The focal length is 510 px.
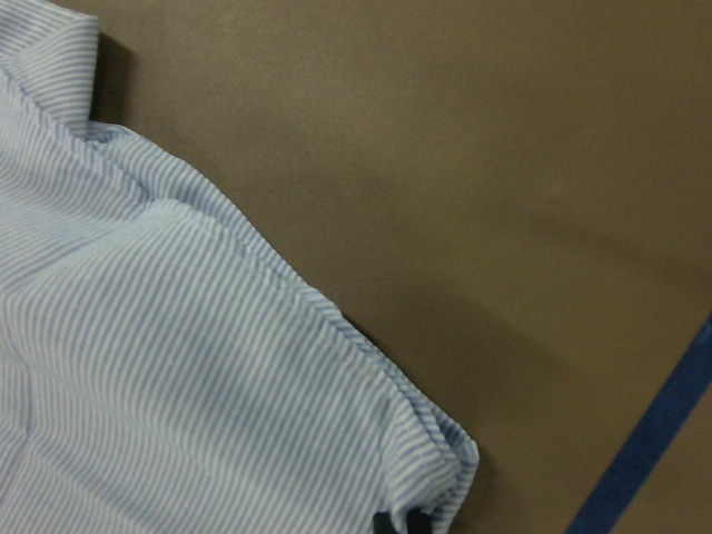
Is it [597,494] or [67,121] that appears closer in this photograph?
[597,494]

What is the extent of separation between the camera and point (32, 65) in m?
0.192

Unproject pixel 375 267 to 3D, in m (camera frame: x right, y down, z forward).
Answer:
(0.006, 0.001, 0.172)

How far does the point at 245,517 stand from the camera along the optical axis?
0.549ft

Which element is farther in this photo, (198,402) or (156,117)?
(156,117)

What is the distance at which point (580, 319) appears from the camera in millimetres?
156

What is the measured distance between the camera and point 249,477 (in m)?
0.166

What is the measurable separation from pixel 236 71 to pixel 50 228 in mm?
87

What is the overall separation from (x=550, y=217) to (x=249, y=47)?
12.2 centimetres

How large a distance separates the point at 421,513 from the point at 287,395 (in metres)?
0.054

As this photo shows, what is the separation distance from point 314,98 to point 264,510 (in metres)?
0.139

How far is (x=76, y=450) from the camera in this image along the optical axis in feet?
0.611

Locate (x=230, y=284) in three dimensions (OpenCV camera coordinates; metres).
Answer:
(-0.042, 0.006, 0.170)

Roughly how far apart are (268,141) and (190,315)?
6.7 centimetres

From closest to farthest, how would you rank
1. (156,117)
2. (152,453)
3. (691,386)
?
(691,386), (152,453), (156,117)

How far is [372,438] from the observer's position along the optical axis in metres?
0.161

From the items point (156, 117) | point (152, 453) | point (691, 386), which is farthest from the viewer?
point (156, 117)

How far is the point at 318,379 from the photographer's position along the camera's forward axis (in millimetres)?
166

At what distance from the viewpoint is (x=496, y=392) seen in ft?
0.526

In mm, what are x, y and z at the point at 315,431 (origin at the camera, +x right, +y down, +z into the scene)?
(-13, 53, 164)

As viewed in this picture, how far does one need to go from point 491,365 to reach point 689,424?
5.7cm

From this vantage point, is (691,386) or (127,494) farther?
(127,494)

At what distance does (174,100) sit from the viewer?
194 mm
